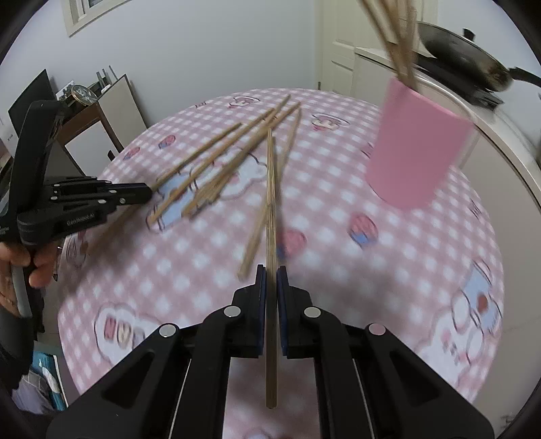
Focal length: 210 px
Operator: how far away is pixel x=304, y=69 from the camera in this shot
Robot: 52.2in.
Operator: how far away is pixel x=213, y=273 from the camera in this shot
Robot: 6.0in.
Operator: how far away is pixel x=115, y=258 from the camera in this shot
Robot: 6.4in.
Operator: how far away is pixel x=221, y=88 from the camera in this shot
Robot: 51.0in.
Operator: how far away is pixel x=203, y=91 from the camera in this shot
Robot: 49.7in.
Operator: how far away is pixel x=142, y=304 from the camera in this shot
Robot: 5.4in.
